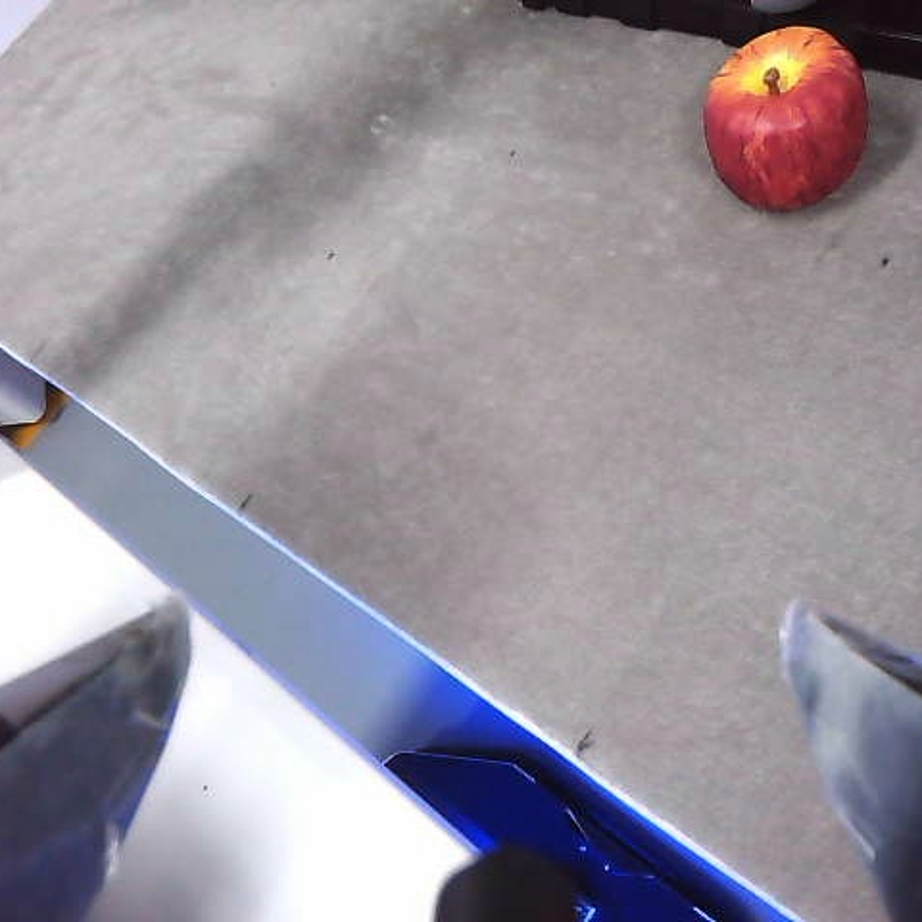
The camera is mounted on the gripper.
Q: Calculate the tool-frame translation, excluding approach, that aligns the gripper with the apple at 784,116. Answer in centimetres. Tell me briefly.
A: Shift 12.2 centimetres right and 7.4 centimetres up.
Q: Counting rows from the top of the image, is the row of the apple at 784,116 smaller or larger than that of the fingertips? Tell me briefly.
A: The row number is smaller for the apple at 784,116.
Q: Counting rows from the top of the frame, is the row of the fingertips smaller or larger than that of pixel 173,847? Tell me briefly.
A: The row number is smaller for the fingertips.
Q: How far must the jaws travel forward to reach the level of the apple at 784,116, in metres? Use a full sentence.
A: Moving straight along its axis, the tool tip reaches the level of the apple at 784,116 after 0.276 metres.
